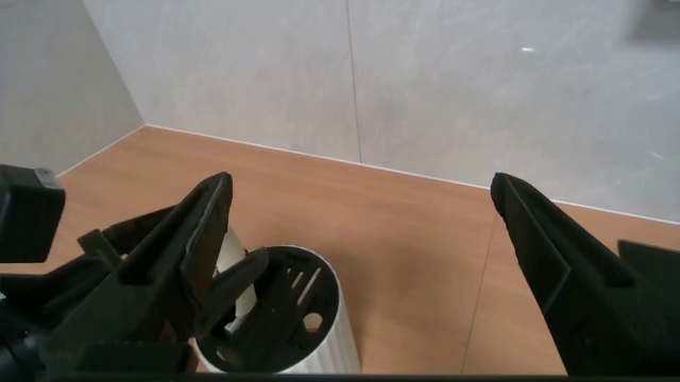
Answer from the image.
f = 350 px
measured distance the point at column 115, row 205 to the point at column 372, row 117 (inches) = 25.3
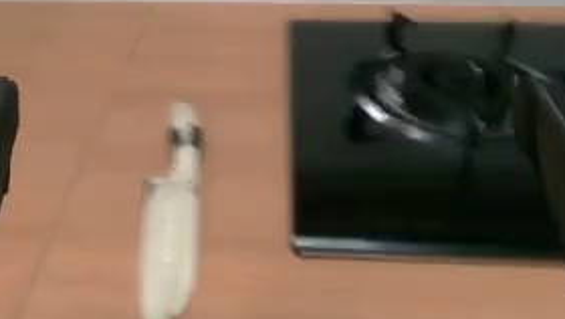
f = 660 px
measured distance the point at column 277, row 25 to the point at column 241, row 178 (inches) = 10.9
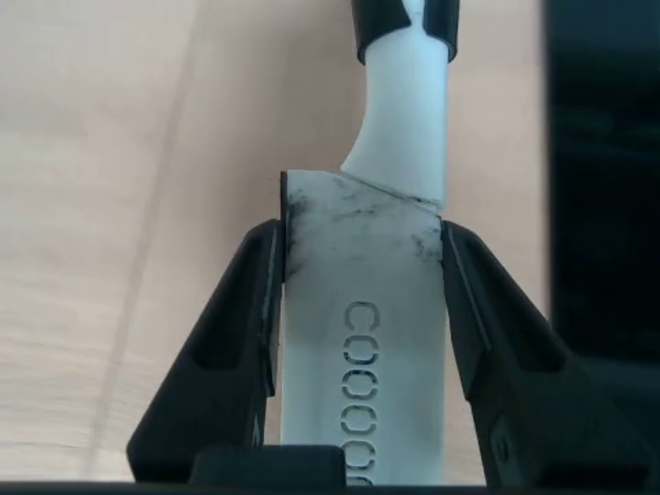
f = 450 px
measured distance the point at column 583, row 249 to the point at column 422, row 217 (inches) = 6.0
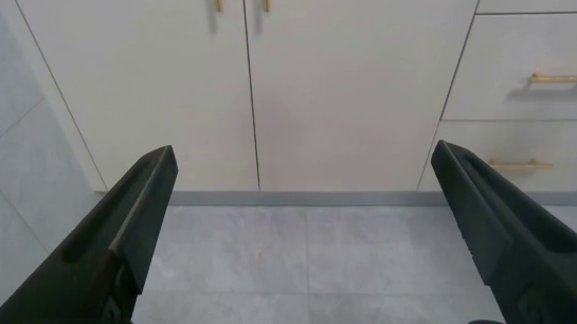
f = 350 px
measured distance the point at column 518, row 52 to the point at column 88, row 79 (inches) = 33.5
